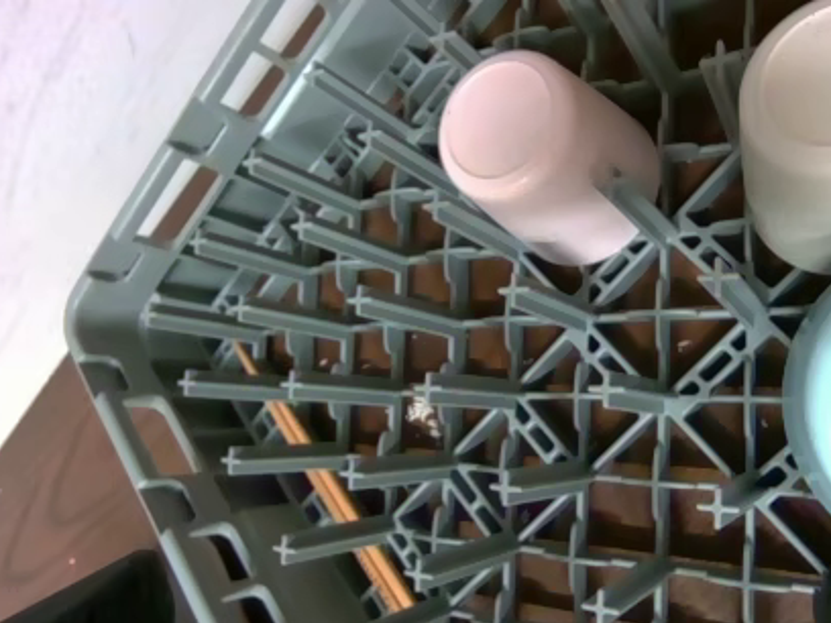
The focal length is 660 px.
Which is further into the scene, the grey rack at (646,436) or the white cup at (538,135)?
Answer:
the grey rack
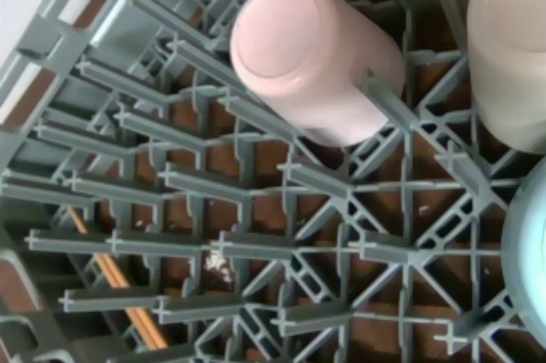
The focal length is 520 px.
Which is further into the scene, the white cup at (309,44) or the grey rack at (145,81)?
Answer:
the grey rack
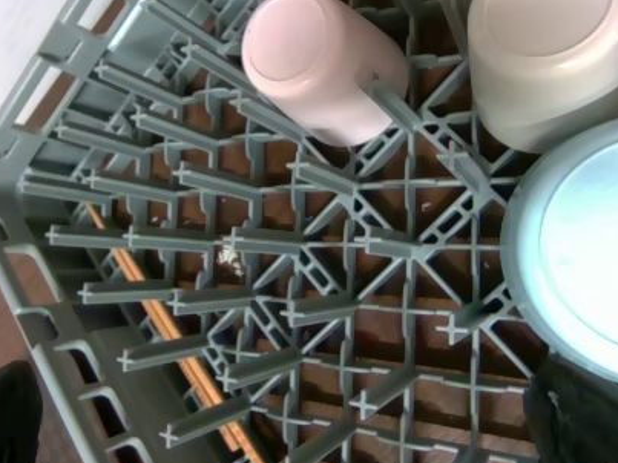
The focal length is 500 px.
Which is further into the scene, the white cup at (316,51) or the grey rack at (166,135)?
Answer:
the grey rack
